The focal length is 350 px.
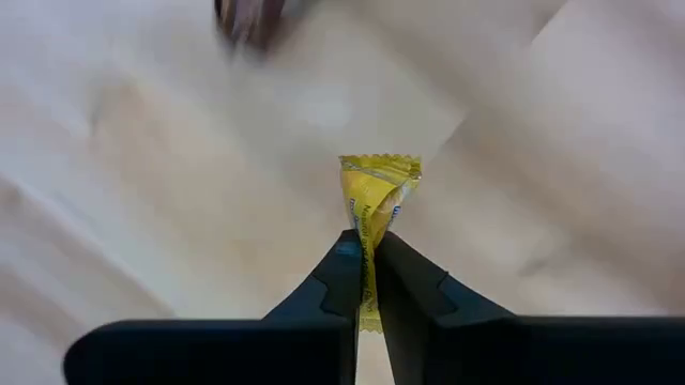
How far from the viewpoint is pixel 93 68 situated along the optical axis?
0.559ft

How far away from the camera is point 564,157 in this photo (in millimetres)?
155

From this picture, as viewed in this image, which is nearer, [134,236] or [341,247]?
[341,247]

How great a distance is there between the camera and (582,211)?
15.9 cm

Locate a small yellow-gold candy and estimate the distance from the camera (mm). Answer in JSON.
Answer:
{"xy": [377, 198], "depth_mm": 96}

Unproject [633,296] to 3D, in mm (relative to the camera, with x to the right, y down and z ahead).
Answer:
(139, 50, 163)

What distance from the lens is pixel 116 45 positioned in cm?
16.7

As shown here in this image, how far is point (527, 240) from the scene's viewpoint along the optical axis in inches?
6.45

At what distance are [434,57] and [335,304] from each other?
0.420 feet

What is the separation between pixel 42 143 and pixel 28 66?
0.038 m

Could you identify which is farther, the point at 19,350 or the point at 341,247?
the point at 19,350

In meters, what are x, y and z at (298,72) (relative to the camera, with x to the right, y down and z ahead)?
(-0.020, -0.055, 0.161)

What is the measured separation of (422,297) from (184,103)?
15.2 cm

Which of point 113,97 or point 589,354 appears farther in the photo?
point 113,97

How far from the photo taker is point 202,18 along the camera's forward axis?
0.527ft

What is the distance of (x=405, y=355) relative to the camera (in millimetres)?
75

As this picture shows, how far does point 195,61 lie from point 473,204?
148 mm

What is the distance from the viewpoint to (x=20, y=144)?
0.599 feet
